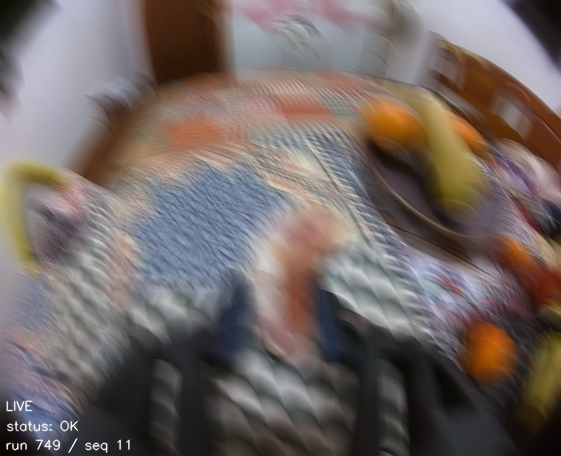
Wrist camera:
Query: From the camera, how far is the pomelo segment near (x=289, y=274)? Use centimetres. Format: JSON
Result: {"answer_cm": 11.3}
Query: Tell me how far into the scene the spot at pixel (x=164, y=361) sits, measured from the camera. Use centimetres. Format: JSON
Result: {"answer_cm": 6.0}
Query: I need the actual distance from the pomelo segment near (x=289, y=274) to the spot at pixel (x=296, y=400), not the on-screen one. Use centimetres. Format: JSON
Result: {"answer_cm": 7.3}
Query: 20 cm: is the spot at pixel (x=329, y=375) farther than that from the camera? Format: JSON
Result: {"answer": false}
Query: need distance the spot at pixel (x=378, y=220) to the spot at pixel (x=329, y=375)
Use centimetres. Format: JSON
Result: {"answer_cm": 12.0}
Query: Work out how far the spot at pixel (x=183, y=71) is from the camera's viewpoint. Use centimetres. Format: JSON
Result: {"answer_cm": 179.7}
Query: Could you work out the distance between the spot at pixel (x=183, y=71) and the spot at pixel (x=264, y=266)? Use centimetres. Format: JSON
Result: {"answer_cm": 269.6}
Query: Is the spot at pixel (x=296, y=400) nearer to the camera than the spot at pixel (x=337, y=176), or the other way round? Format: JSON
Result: {"answer": "spot at pixel (x=296, y=400)"}
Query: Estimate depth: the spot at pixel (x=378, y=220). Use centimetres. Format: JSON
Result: {"answer_cm": 16.1}
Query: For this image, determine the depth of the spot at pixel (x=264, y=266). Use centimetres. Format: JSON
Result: {"answer_cm": 11.0}
